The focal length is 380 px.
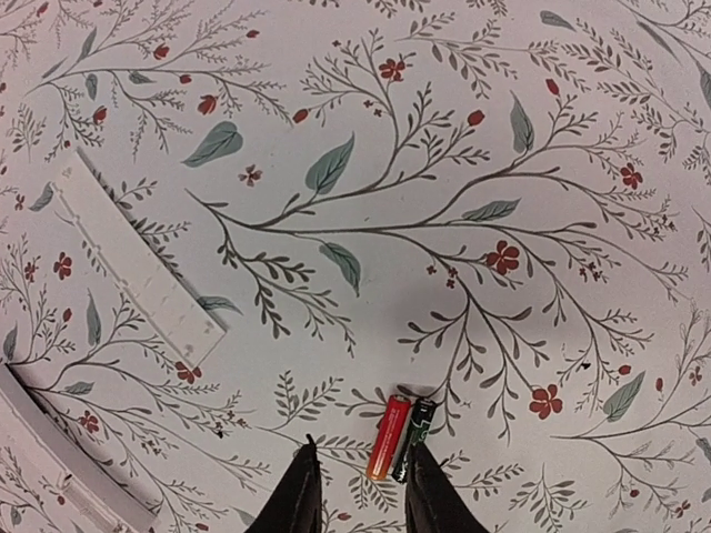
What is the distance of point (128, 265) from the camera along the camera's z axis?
0.568 ft

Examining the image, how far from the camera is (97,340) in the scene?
0.18 meters

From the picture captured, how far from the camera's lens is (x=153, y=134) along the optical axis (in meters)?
0.18

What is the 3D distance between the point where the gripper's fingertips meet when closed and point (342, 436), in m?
0.08

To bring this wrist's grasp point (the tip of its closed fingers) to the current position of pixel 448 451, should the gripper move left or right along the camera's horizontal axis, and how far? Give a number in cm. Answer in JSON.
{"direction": "right", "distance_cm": 4.3}

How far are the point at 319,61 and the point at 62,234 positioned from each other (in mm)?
180

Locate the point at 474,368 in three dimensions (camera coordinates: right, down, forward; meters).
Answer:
(0.055, 0.048, 0.166)

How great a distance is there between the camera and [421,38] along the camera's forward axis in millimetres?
170

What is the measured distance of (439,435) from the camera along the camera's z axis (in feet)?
0.54

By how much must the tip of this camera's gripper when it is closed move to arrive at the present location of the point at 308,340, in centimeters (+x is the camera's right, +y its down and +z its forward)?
(-2.4, -1.7, 7.7)

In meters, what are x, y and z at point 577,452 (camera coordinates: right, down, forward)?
(0.117, 0.100, 0.161)

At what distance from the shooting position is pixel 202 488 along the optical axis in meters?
0.17

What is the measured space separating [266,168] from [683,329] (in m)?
0.24

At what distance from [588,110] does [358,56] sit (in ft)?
0.41

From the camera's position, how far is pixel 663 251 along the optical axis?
160mm

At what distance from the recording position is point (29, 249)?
0.18 metres

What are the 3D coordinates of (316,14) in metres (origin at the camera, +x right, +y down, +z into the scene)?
(-0.022, -0.135, 0.174)

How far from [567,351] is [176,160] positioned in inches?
8.64

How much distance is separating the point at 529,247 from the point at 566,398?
79 mm

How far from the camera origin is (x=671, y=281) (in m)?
0.16

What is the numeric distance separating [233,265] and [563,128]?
0.584 ft

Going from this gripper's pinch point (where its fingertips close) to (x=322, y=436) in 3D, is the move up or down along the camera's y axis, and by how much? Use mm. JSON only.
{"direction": "down", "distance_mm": 31}
